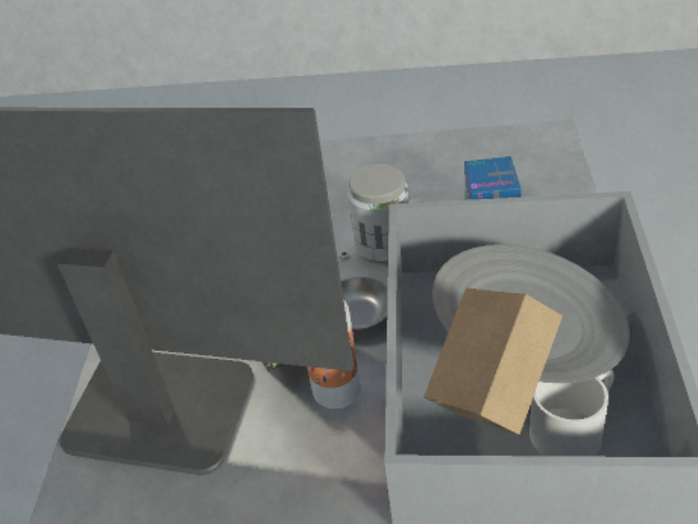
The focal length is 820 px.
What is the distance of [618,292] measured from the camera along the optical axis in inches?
43.29

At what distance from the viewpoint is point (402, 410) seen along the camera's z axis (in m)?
0.99

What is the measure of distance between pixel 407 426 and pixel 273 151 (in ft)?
1.37

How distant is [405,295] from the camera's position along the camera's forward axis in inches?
44.58

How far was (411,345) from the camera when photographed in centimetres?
106.5

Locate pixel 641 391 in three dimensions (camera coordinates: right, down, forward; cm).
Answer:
(33.3, 14.8, 98.3)

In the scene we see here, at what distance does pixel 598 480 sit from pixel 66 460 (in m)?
0.61

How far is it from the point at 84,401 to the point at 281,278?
39.3 cm

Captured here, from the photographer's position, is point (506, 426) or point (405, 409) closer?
point (506, 426)

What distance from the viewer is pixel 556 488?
31.94 inches

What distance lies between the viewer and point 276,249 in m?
0.78

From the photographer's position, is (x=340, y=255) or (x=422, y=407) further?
(x=340, y=255)

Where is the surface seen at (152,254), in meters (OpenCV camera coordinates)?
(-0.202, -0.008, 0.824)

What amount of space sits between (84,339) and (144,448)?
152mm

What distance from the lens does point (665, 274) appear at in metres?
2.39

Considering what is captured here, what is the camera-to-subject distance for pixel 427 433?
96.4 centimetres

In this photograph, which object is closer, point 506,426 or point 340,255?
point 506,426

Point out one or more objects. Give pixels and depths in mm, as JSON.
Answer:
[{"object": "jar", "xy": [374, 207], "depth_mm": 1120}, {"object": "plate", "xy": [554, 284], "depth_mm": 1020}, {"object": "box", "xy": [493, 357], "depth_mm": 806}, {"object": "mug", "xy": [569, 406], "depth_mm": 964}]
